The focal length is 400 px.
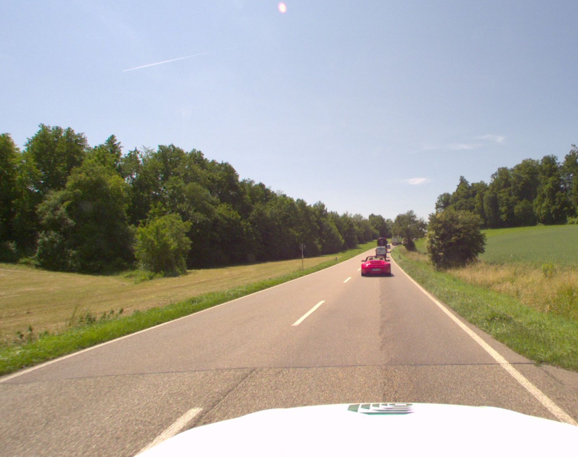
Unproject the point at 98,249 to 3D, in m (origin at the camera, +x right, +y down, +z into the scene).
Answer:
(-24.22, 2.99, 59.98)

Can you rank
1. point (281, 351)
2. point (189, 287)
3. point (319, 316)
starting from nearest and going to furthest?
point (281, 351) → point (319, 316) → point (189, 287)

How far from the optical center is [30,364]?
730 cm

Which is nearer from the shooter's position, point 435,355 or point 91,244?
point 435,355

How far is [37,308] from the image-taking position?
22.1 meters

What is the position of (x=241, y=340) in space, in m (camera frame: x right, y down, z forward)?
(-0.78, 2.05, 7.62)

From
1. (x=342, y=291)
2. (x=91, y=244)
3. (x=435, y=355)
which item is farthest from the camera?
(x=91, y=244)

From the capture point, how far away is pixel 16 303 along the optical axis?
25.4 meters

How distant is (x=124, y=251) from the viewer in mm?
63663

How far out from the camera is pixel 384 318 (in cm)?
896

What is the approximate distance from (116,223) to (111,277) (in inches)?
430

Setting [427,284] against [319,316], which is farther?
[427,284]

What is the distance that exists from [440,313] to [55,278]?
4766cm

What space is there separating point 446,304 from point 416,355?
5.63m

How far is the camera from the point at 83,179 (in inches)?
2398

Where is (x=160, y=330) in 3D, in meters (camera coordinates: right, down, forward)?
(-2.75, 2.30, 9.79)

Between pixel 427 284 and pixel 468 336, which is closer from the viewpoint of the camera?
pixel 468 336

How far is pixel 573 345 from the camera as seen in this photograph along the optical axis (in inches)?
201

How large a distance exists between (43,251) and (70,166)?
67.7ft

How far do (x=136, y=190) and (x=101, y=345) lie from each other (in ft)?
262

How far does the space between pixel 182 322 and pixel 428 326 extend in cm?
620

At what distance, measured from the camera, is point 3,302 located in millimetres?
25866

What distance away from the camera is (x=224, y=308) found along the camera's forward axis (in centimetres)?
1297
